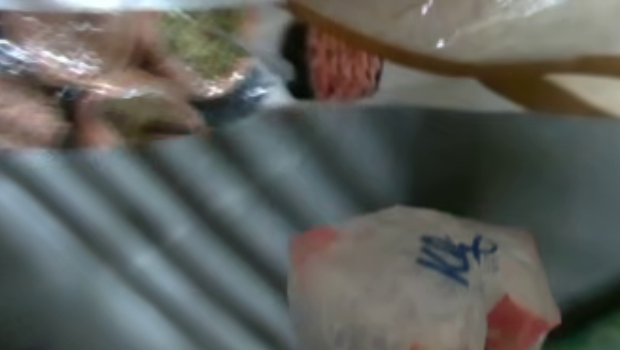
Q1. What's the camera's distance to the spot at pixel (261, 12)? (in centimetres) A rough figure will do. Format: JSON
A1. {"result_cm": 8}

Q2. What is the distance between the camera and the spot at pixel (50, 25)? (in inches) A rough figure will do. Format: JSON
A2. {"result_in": 3}

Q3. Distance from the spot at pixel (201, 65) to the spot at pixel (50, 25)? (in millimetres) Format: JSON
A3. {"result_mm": 18}

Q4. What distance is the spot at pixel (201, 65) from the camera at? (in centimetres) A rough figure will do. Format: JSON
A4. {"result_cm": 8}

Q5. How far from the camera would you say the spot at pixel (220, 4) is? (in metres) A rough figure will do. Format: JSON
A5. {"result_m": 0.08}

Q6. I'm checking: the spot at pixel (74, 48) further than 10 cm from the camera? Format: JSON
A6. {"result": false}

